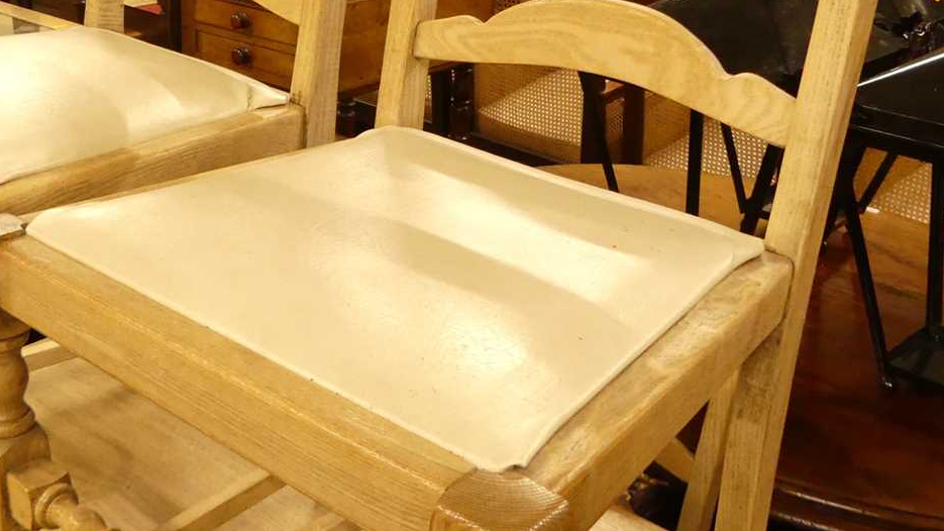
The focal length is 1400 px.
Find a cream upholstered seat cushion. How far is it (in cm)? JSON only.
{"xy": [416, 280], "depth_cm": 92.8}
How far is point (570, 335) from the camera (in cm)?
88.0
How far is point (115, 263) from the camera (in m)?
0.945
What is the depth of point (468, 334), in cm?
87.3
